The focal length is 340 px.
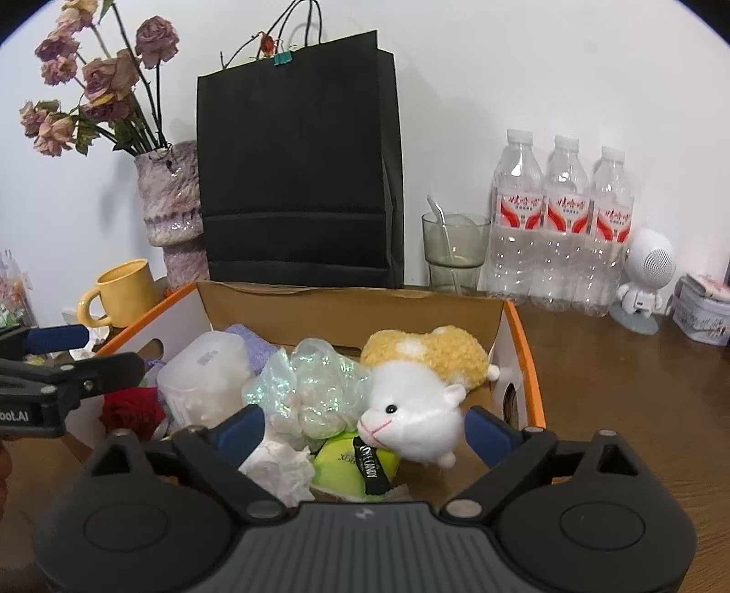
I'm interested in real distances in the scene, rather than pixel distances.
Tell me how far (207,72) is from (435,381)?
58.3 centimetres

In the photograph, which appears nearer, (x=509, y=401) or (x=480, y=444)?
(x=480, y=444)

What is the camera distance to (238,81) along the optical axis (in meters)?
0.312

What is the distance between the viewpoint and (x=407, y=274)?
495 millimetres

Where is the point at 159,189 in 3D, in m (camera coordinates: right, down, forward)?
(-0.295, -0.198, 0.390)

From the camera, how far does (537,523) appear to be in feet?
0.156

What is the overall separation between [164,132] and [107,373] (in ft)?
1.871

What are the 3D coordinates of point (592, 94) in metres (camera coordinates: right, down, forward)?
(0.296, -0.306, 0.288)

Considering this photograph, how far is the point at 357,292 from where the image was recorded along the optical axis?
1.011ft

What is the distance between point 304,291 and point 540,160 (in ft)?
1.127

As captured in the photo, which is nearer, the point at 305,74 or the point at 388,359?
the point at 388,359

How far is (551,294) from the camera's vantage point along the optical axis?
0.413m

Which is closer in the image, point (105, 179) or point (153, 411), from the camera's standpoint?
point (153, 411)

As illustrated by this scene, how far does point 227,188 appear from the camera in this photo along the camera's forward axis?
1.251ft

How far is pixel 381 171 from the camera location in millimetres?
318

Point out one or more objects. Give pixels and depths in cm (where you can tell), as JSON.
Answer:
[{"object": "plush sheep", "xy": [415, 401], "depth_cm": 19.4}, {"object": "green packet", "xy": [339, 465], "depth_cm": 20.0}, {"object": "glass", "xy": [454, 250]}, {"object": "black candy wrapper", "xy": [372, 469], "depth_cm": 19.2}]

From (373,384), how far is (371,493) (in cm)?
6.8

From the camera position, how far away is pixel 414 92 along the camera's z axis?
1.192 ft
